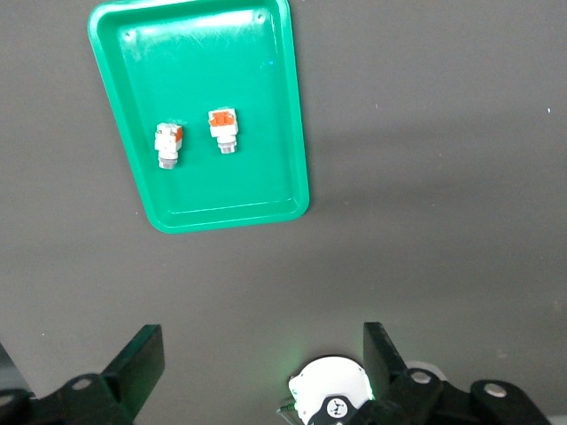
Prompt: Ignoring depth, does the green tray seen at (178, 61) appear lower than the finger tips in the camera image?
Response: no

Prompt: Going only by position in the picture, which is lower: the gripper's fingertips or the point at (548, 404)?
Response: the point at (548, 404)

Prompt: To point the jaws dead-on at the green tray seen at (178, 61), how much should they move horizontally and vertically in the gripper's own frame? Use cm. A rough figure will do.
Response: 14 cm left; 25 cm up

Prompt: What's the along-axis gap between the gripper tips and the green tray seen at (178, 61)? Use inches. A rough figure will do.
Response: 13 in

